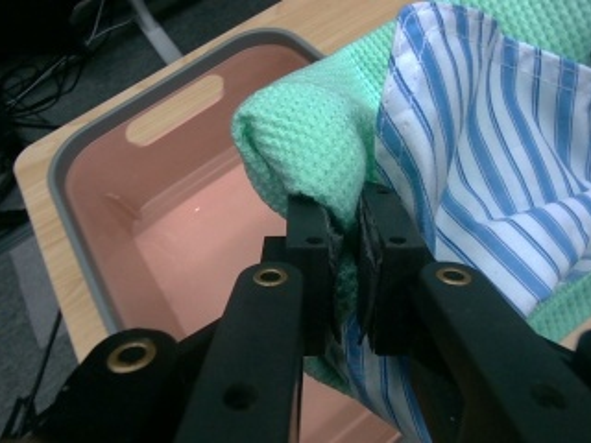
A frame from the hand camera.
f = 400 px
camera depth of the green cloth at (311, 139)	9.3 cm
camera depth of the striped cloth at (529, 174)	10.6 cm
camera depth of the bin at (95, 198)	29.1 cm
